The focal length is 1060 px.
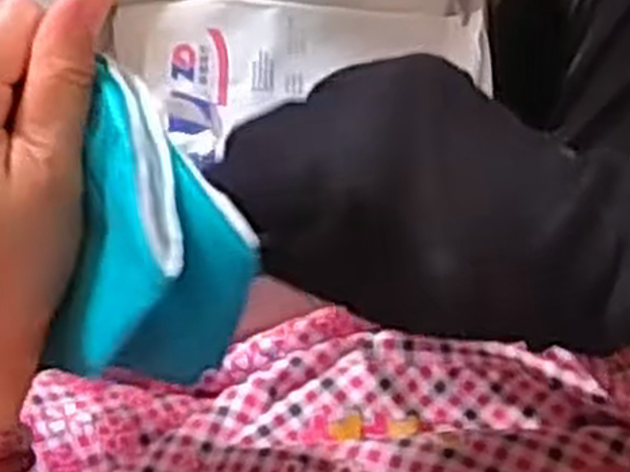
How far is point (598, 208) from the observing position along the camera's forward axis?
31.5 cm

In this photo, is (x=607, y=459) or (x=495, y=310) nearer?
(x=495, y=310)

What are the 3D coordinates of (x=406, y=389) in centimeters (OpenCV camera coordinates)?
(3.9, 6.4, 45.6)

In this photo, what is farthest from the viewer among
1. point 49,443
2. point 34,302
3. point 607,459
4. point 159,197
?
point 49,443

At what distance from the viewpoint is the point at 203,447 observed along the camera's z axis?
44.3cm

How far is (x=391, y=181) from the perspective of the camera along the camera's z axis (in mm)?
296

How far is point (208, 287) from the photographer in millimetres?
316

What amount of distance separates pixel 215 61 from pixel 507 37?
0.213 m

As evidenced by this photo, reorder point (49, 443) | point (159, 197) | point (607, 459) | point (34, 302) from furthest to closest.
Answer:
1. point (49, 443)
2. point (607, 459)
3. point (34, 302)
4. point (159, 197)

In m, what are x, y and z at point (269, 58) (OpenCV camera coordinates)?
(-0.023, -0.088, 0.521)

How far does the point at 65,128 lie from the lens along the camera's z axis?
1.060 feet

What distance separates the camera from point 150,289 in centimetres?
29.7

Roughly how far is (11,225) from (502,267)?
5.69 inches

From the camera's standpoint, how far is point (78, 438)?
18.06 inches

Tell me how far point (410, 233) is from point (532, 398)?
7.02 inches

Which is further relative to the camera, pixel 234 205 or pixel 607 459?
pixel 607 459

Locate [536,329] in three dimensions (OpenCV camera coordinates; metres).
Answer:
(0.064, 0.027, 0.312)

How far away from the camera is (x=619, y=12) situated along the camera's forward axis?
0.465 meters

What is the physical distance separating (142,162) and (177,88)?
8.38 inches

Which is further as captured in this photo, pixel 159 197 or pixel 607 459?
pixel 607 459

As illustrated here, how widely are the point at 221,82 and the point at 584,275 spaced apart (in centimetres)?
25.7

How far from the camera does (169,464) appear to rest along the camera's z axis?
1.438 ft

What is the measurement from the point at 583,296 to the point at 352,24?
0.261 metres
